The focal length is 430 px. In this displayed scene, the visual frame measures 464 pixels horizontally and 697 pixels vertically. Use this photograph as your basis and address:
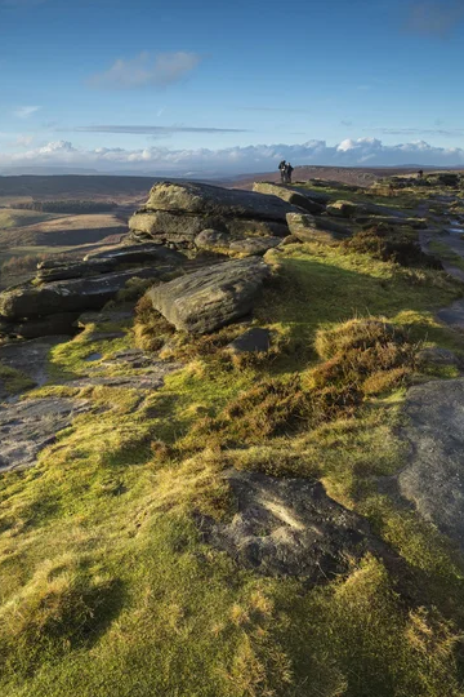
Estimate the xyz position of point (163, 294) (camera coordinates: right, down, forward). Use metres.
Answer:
(-3.21, -2.50, 19.96)

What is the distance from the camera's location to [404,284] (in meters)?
20.5

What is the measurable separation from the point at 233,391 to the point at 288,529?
6452 mm

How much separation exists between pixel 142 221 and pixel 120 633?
32832 millimetres

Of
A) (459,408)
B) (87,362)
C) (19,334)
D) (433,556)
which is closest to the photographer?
(433,556)

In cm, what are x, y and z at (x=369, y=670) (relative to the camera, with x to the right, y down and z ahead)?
(152, 355, 488)

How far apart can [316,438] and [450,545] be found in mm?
3388

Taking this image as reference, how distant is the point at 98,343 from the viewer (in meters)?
19.4

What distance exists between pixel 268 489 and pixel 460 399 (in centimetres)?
589

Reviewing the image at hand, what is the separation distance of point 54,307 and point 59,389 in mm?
9290

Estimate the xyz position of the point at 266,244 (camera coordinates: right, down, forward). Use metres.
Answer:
(2.21, -6.71, 27.52)

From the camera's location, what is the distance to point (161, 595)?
5.76 m

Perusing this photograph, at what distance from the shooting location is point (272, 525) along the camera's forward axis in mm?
6894

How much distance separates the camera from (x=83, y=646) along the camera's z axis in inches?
207

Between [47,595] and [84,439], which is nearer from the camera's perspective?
[47,595]

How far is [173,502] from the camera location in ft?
24.7

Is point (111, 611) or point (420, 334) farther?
point (420, 334)

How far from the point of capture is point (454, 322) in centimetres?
1671

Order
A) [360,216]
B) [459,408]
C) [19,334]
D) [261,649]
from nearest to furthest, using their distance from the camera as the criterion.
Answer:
[261,649] → [459,408] → [19,334] → [360,216]

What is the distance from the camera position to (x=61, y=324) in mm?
22840

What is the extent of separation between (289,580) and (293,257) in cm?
2033

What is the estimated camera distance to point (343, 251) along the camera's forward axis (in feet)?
81.7
